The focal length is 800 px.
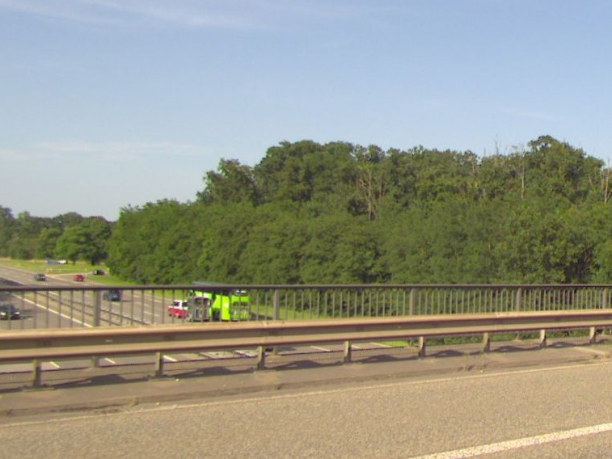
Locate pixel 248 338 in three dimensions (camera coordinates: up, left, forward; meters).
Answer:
(-1.30, 0.66, 10.17)

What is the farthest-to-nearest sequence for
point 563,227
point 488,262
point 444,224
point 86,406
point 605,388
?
point 444,224
point 488,262
point 563,227
point 605,388
point 86,406

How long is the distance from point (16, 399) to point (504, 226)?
60412 mm

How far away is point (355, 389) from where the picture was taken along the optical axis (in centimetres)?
955

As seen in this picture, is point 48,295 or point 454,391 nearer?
point 454,391

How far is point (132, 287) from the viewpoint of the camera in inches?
423

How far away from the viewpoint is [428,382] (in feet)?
33.0

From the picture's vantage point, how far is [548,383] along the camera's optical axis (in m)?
9.79

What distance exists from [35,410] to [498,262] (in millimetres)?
66172

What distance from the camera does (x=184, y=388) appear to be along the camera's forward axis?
9.30 meters

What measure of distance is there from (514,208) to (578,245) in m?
5.99

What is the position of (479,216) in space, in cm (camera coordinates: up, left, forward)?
(118, -1579, 7148)

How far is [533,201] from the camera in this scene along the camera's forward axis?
222 feet

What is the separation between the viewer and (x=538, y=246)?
6186cm

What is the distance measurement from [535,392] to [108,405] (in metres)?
4.70

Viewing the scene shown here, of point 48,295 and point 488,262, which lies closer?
point 48,295

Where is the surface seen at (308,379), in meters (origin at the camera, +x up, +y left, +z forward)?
(-1.78, -0.06, 10.01)

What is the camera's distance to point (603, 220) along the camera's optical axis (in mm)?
64576

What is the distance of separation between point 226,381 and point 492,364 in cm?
406

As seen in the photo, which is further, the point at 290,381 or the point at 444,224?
the point at 444,224

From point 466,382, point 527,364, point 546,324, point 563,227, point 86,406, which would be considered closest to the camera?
point 86,406

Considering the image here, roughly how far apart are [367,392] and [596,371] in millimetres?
3746

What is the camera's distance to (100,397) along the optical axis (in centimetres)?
883
